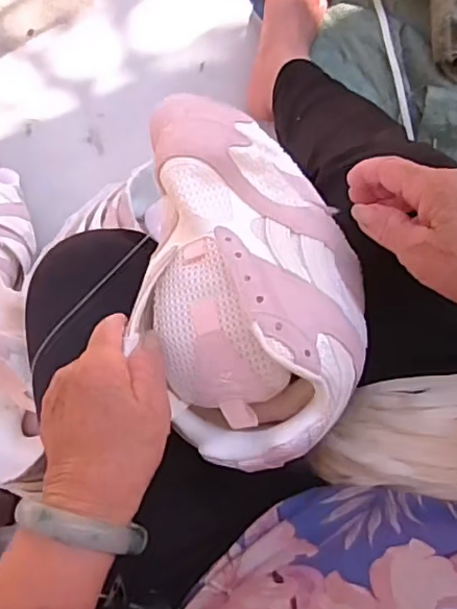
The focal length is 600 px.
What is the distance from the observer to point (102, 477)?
0.295 metres

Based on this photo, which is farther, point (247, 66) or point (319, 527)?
point (247, 66)

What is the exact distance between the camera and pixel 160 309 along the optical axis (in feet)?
1.237

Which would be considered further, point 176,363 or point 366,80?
point 366,80

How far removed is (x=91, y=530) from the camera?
0.932ft

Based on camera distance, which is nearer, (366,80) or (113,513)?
(113,513)

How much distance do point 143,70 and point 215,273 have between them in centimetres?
54.6

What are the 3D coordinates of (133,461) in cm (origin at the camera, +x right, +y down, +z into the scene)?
(-4.7, 7.8, 30.2)

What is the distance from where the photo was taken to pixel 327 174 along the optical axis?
46.6 centimetres

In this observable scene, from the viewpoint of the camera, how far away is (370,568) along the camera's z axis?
12.26 inches

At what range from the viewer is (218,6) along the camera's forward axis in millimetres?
784

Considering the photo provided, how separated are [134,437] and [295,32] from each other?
57.6cm

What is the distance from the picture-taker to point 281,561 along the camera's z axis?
0.353m

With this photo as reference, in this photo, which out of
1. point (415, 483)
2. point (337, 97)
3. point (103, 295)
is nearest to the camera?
point (415, 483)

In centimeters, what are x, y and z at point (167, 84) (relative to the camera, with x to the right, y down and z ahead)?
(-8.1, -29.3, 79.4)

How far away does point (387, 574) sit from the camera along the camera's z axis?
30.6 cm

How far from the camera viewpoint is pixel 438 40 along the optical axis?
0.680 meters

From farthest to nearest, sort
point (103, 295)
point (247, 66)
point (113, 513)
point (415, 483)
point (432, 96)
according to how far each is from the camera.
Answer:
point (247, 66), point (432, 96), point (103, 295), point (415, 483), point (113, 513)

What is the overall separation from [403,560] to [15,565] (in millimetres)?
192

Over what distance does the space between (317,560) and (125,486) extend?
0.120 m

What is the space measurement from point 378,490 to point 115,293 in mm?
217

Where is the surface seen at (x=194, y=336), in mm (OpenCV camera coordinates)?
(-20, 19, 359)

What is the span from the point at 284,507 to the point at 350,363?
129mm
